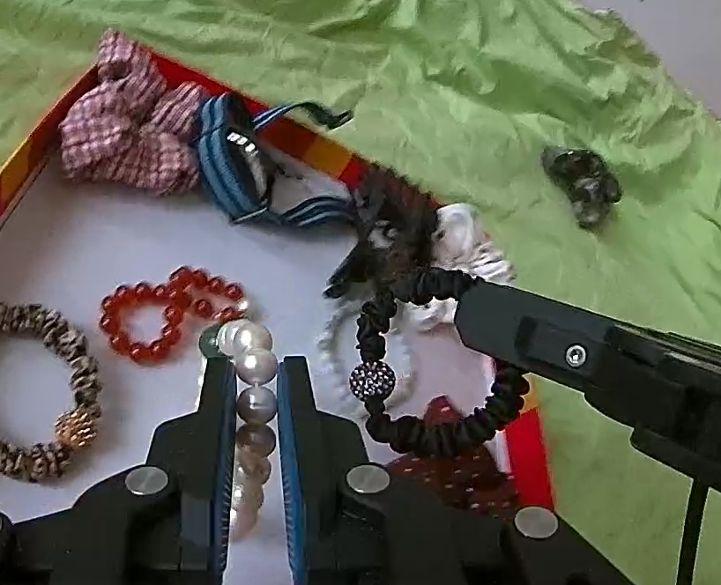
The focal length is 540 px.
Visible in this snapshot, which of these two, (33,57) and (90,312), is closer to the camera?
(90,312)

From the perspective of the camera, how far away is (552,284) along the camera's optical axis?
427mm

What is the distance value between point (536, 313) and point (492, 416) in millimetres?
32

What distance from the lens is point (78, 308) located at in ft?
0.58

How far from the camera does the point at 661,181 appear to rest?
66.5 centimetres

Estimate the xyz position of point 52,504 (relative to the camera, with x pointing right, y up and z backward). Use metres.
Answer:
(-0.089, -0.067, -0.135)

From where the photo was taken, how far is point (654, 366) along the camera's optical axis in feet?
0.32

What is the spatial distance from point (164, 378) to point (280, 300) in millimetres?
72

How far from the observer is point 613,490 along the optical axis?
31.9cm

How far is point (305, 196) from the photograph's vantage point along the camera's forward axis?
0.986 ft

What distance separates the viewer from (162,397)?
18.0 cm

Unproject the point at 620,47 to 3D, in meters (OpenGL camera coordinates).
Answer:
(0.361, 0.306, -0.608)

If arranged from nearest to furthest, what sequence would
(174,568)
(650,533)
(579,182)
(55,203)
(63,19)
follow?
(174,568) → (55,203) → (63,19) → (650,533) → (579,182)

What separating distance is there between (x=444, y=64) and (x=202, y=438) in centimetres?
55.0

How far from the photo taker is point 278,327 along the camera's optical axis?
232 mm

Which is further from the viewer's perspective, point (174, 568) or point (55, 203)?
point (55, 203)

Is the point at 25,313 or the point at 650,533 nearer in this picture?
the point at 25,313

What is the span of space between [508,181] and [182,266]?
368mm

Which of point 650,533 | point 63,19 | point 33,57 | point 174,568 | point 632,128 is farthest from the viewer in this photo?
point 632,128

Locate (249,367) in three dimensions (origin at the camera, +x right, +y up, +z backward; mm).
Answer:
(-25, -17, -120)

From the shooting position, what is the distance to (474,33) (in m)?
0.54

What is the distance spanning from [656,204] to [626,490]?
19.30 inches

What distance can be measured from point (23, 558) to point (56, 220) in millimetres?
167
